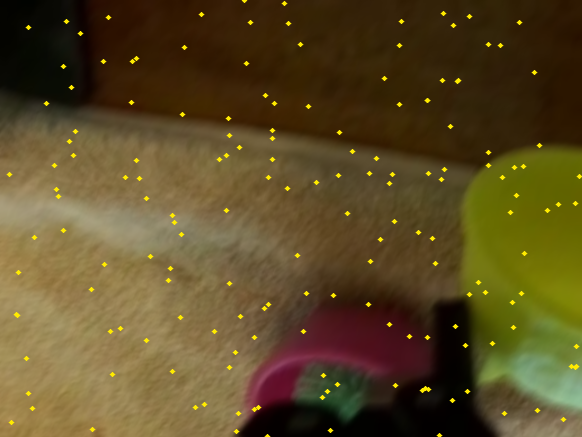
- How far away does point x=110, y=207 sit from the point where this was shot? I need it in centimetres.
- The camera is 27.9 cm from point x=110, y=207.
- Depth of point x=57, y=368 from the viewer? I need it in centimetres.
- The depth is 34.4 cm.
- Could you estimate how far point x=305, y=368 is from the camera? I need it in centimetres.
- Depth: 23.6 cm.
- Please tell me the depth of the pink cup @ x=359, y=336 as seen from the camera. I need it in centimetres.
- It's about 23.8 cm away.
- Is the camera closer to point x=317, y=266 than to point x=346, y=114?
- no
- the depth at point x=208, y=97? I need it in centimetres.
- Its depth is about 23.7 cm.
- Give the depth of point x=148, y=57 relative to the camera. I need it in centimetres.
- 23.8 cm.
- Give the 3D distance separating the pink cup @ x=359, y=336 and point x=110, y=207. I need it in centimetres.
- The distance is about 9.4 cm.
